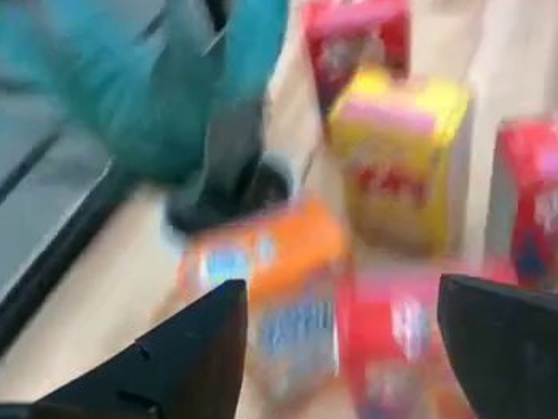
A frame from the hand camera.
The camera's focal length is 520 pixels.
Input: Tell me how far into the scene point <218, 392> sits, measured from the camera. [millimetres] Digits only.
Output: 85
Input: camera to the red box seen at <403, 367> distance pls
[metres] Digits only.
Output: 0.213
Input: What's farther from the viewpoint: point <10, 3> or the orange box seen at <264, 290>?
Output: point <10, 3>
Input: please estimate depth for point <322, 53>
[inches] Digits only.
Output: 14.2
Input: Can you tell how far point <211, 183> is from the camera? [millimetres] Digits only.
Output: 309
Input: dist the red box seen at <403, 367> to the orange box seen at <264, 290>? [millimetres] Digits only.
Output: 70
